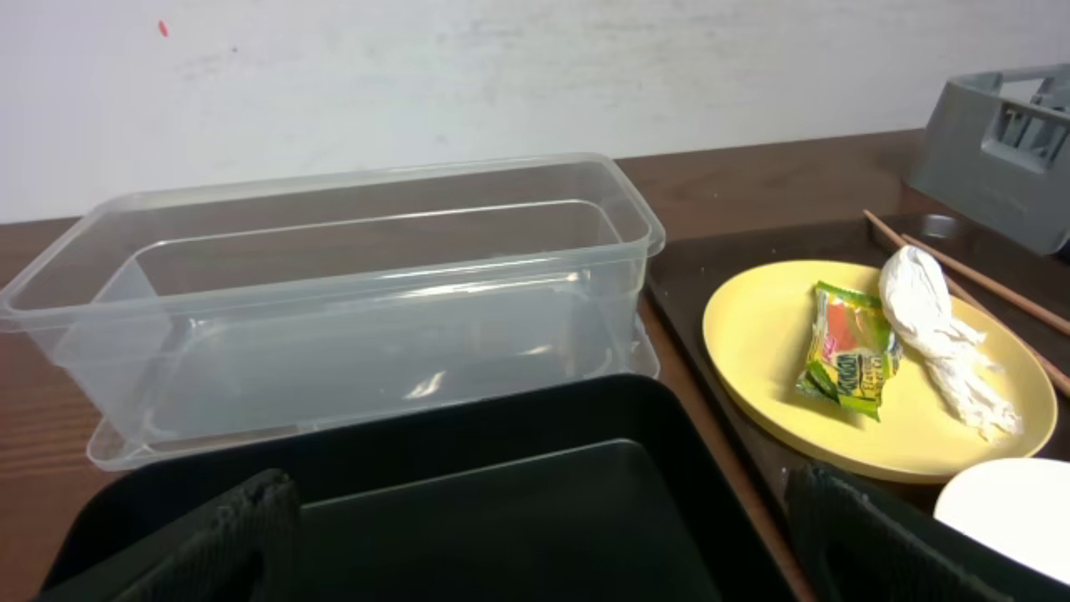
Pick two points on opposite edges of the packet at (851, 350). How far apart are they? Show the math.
Actual size: about 5.2 cm
Edge pixels: (811, 339), (898, 363)
Apparent size = sqrt((898 - 811)^2 + (363 - 339)^2) = 90 px
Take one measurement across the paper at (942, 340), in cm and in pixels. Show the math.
Actual size: about 11.5 cm
Edge pixels: (891, 256), (995, 426)
Apparent size = sqrt((995 - 891)^2 + (426 - 256)^2) = 199 px
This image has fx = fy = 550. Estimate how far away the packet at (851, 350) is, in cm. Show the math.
Distance from the camera = focal length * actual size / apparent size = 550 * 5.2 / 90 = 31.8 cm
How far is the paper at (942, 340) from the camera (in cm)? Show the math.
Distance from the camera = focal length * actual size / apparent size = 550 * 11.5 / 199 = 31.8 cm
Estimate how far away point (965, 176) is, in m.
0.481
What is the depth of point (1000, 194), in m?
0.453
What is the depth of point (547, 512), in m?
0.260
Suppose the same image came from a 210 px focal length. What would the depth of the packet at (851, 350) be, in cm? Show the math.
Distance from the camera = focal length * actual size / apparent size = 210 * 5.2 / 90 = 12.1 cm
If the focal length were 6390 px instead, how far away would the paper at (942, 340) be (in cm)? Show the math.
Distance from the camera = focal length * actual size / apparent size = 6390 * 11.5 / 199 = 369.3 cm
